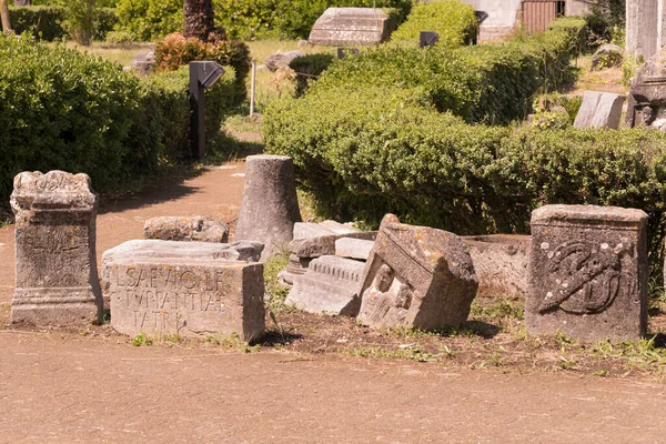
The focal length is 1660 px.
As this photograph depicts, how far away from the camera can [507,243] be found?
1333cm

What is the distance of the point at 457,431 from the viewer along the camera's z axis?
835 centimetres

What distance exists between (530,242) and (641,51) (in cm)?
1984

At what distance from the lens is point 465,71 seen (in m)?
23.2

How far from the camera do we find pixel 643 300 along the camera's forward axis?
10.7 m

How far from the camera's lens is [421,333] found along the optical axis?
1118cm

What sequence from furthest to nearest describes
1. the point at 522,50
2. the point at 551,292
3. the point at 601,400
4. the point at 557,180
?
the point at 522,50 > the point at 557,180 > the point at 551,292 > the point at 601,400

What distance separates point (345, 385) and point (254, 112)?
77.5 ft

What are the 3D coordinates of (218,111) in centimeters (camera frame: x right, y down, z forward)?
(-191, -183, 2761)

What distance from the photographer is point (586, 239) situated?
35.1ft

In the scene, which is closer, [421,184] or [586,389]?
[586,389]

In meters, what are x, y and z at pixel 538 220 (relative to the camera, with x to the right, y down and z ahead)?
(1.34, -0.01, 10.86)

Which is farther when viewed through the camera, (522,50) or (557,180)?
(522,50)

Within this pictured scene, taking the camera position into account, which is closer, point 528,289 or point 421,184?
point 528,289

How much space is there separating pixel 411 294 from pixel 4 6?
3410 centimetres

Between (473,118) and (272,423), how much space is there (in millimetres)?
16051

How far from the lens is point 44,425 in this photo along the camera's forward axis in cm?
850

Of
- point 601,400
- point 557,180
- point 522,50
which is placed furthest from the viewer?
point 522,50

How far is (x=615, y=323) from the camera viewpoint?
10.7 metres

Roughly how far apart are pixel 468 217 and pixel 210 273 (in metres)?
4.44

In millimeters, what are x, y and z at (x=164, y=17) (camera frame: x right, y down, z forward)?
(-5101, -6212, 50423)

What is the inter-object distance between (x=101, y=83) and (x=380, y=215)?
605 centimetres

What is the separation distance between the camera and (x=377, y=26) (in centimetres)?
4630
